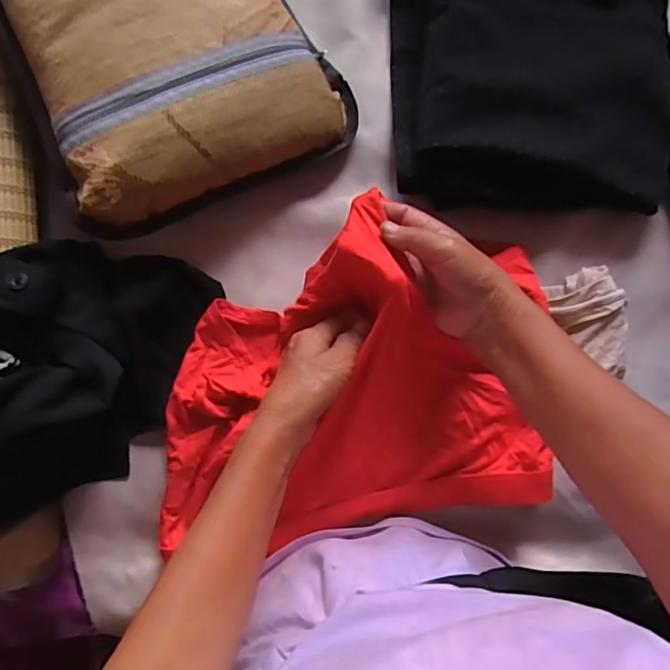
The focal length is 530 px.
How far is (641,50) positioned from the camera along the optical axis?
0.470m

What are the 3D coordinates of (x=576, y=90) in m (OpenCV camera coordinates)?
(0.208, -0.210, 0.453)

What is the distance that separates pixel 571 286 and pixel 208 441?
13.86 inches

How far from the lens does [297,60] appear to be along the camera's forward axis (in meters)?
0.434

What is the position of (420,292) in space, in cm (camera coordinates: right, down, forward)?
(6.4, -3.2, 39.3)

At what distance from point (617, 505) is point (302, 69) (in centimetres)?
39.5

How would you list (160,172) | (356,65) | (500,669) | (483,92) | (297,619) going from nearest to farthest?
1. (500,669)
2. (297,619)
3. (160,172)
4. (483,92)
5. (356,65)

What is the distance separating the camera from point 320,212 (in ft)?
1.569

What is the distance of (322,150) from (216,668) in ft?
1.270

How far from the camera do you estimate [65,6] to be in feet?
1.268

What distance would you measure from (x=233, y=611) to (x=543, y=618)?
0.169 meters

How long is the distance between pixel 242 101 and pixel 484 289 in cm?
23.7

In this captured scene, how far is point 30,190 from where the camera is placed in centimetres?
43.2

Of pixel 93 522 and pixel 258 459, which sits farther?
pixel 93 522

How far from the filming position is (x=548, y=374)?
13.43 inches

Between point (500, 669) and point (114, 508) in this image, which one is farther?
point (114, 508)

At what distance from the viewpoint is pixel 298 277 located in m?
0.474

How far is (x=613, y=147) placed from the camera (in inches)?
17.97

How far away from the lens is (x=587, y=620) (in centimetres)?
23.1

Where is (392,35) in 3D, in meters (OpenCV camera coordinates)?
(0.054, -0.282, 0.496)

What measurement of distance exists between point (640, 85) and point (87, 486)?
594mm

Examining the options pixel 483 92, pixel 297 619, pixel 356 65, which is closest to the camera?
pixel 297 619
